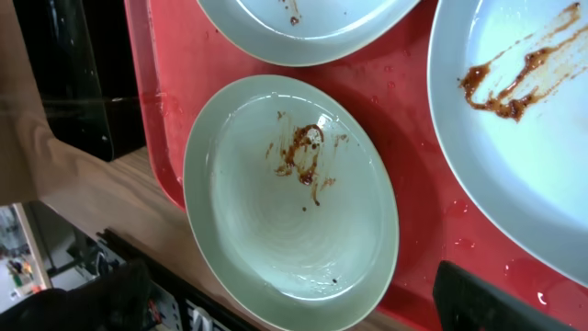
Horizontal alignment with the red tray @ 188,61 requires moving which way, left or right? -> left
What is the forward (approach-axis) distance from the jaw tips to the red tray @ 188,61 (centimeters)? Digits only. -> 19.9
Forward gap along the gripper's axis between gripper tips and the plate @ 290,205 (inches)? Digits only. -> 4.5
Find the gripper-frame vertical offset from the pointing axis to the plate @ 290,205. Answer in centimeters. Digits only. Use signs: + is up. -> -4.7
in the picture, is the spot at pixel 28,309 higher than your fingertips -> no
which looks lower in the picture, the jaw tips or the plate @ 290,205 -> the jaw tips
